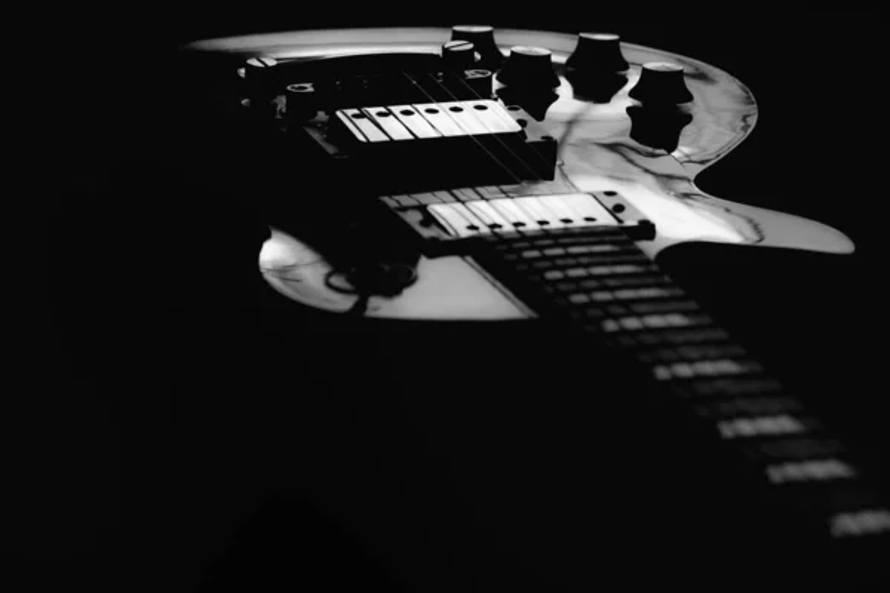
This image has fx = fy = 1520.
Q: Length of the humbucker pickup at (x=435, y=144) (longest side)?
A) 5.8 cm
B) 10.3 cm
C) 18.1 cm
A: B
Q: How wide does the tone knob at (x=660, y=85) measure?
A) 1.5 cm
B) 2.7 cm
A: B
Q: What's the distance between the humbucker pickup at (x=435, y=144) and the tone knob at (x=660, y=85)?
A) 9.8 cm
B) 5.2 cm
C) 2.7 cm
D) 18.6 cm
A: D
